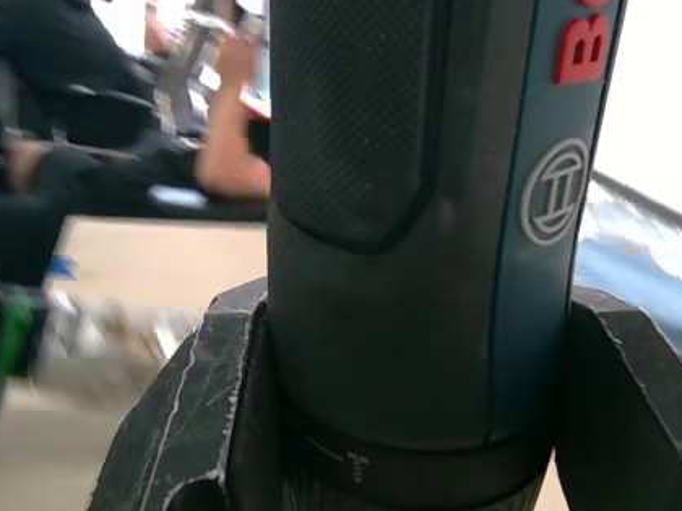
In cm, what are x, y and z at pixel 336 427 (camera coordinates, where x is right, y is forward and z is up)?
(0.0, 7.4, -2.0)

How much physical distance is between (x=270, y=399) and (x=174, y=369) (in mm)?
13

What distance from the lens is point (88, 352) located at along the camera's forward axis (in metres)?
0.363

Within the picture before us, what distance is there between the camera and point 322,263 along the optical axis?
6.7 cm

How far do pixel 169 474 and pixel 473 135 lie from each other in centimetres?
4.1

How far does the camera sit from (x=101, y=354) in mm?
365

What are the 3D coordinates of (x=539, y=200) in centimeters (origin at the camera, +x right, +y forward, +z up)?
(1.9, 6.1, 0.5)

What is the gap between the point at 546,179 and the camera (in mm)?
61

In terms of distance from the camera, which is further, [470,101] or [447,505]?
[447,505]

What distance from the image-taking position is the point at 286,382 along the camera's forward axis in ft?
0.256

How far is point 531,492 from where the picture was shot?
0.271 feet

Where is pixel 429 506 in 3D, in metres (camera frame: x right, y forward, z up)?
(0.010, 0.076, -0.029)

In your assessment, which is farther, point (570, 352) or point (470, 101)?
point (570, 352)

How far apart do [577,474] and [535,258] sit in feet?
0.101

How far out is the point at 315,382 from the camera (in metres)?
0.073

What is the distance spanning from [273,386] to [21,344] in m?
0.330

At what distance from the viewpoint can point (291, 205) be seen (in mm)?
67

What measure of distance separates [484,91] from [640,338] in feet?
0.113

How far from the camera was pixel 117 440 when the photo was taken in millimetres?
64

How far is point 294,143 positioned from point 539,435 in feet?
0.152
